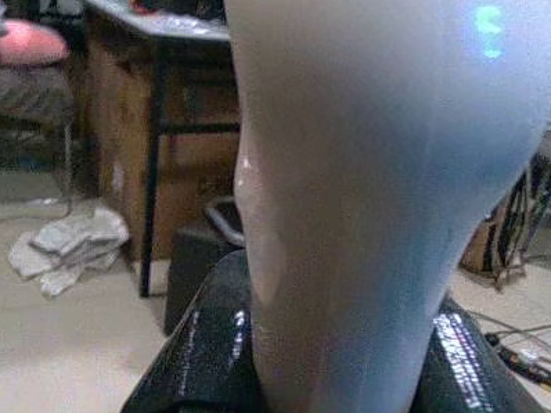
From the camera's viewpoint, the closer of the spot at pixel [355, 405] and the spot at pixel [108, 237] is the spot at pixel [355, 405].
From the viewpoint of this photo, the spot at pixel [349, 43] is 0.05 m away.
From the look of it, the spot at pixel [56, 300] is 1.36 m from the camera.
From where the picture was taken, the spot at pixel [32, 272] is about 1.42 m away.
